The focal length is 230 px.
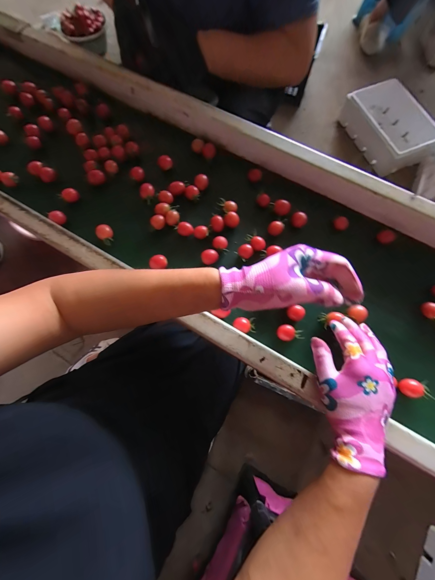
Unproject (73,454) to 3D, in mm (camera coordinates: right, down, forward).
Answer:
(-131, 150, 210)

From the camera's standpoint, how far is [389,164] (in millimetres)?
1033

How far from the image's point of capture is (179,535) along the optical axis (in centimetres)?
72.8

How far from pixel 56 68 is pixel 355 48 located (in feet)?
5.32

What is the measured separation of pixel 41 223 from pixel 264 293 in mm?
388

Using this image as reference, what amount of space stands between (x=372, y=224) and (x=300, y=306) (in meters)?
0.21

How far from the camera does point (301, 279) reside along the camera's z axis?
22.2 centimetres

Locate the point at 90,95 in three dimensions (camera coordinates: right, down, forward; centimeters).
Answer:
(-28.4, -43.4, 51.7)

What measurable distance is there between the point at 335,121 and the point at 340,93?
0.18 metres

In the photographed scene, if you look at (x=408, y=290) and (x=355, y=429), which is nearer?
(x=355, y=429)

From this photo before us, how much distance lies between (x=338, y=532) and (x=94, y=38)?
2.05m

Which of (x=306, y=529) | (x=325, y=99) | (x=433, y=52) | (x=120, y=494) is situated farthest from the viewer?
(x=433, y=52)

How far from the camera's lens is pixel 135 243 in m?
0.43

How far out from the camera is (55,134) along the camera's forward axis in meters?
0.49

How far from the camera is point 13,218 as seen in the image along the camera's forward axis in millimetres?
382

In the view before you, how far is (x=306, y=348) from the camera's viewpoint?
0.37 metres

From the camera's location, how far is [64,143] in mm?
482

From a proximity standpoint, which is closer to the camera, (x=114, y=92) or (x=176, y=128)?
(x=176, y=128)

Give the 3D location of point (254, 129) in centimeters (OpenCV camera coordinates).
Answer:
(6.5, -28.1, 40.5)

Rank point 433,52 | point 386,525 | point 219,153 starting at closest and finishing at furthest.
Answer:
point 219,153
point 386,525
point 433,52

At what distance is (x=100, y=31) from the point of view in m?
1.19

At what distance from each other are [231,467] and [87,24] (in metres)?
2.13

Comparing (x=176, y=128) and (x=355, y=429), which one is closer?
(x=355, y=429)
